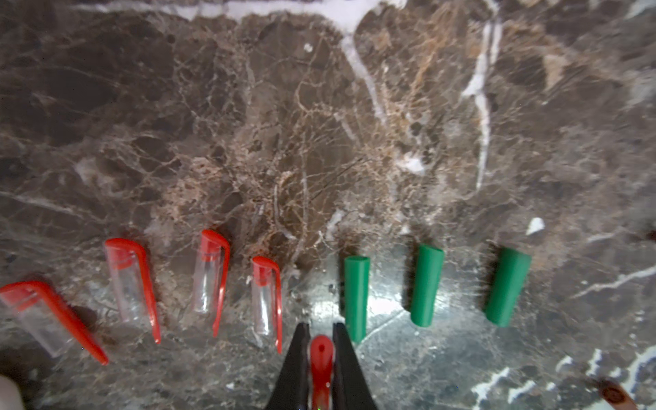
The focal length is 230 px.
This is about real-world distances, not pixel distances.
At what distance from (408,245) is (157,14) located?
0.145 metres

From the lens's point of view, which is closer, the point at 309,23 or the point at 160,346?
the point at 309,23

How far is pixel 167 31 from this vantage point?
89mm

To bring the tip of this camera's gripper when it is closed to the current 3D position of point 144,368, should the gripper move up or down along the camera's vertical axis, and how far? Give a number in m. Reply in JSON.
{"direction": "down", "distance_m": 0.029}

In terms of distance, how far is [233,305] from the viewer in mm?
117

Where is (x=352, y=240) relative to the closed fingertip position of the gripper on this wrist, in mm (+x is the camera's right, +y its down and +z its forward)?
(18, -34, 23)

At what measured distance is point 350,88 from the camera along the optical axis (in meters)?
0.102

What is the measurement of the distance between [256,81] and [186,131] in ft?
0.118

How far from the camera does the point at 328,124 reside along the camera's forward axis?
10.4 cm

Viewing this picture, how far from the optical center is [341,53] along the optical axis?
3.87 inches

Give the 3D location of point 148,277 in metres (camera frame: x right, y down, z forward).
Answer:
(-0.078, 0.031, 0.105)

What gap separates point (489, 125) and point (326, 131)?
0.081 m

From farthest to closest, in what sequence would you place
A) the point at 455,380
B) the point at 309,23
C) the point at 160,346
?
1. the point at 455,380
2. the point at 160,346
3. the point at 309,23

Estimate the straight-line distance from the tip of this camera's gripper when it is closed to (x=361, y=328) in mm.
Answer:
30

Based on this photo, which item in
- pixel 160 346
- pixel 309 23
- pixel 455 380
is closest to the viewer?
pixel 309 23

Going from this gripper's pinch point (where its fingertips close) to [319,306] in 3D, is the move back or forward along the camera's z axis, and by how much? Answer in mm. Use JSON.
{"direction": "forward", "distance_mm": 29}

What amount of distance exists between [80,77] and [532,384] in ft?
0.960

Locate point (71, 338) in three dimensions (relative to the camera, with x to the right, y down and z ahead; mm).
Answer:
(-119, 60, 110)

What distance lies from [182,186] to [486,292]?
17.0 centimetres

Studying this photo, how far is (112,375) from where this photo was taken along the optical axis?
0.386 feet

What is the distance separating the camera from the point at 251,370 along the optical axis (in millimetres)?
127

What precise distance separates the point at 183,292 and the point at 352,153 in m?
0.103

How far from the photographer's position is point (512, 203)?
4.85 inches

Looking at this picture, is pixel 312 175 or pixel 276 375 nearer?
pixel 312 175

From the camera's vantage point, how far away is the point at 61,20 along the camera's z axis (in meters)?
0.085

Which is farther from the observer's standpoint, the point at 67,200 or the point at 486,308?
the point at 486,308

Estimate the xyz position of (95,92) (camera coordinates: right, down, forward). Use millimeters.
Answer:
(-89, -42, 91)
